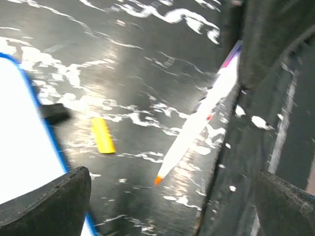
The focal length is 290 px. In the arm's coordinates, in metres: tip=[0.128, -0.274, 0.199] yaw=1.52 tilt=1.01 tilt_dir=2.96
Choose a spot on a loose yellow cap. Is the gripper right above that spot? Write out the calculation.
Loose yellow cap: pixel (104, 136)
Going straight down, the gripper lands at: (140, 172)
Gap right in the image ≈ -0.041 m
Gap up in the image ≈ 0.040 m
Image right, in the arm's axes = (cos(yaw), sin(yaw)) = (cos(1.52), sin(1.52)) = (0.051, 0.999)
Image up, in the arm's axes = (-sin(yaw), cos(yaw)) = (-0.999, 0.051)
Move = gap right × image right + gap up × image up = -0.041 × (0.051, 0.999) + 0.040 × (-0.999, 0.051) = (-0.042, -0.039) m
New position = tip + move = (0.128, -0.274) + (-0.042, -0.039) = (0.086, -0.313) m
Length of the move = √((-0.042)² + (-0.039)²) = 0.057 m
Lined up (within 0.02 m)? 0.057 ≥ 0.02, so no
